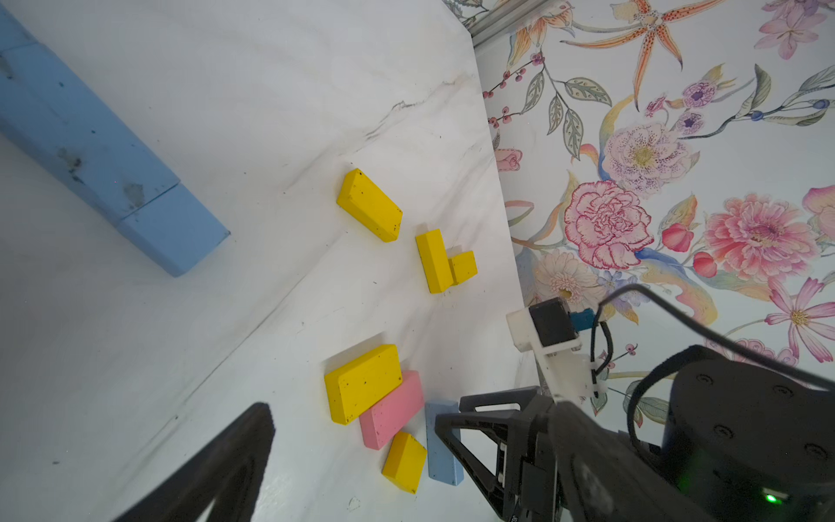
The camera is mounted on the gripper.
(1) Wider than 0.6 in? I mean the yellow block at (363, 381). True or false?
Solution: true
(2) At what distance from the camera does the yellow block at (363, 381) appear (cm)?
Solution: It's about 20.5 cm away.
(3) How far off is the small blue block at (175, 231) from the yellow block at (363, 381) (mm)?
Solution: Just about 139 mm.
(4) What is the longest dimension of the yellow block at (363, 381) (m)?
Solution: 0.060 m or so.
